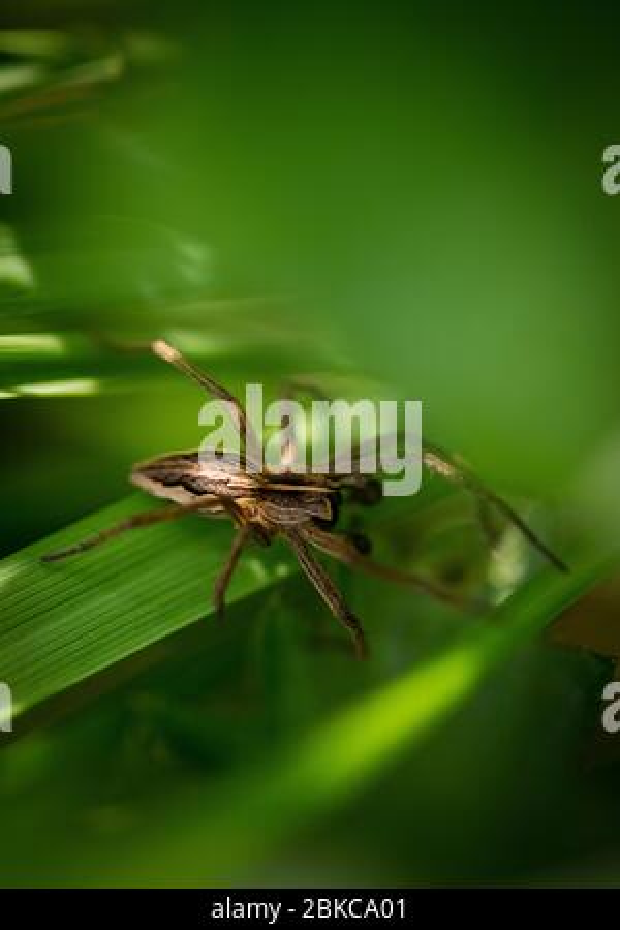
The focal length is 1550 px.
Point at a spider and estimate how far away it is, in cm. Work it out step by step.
Location: (284, 509)
Opposite edges: (131, 476), (565, 567)
Size in the image = √((565 - 131)² + (567 - 476)²) = 443 px
Physical size ≈ 2.5 cm
Distance = focal length × physical size / size in the image = 1550 × 2.5 / 443 = 8.7 cm
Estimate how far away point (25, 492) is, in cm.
9.2
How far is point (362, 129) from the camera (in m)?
0.085
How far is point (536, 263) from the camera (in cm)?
8.4
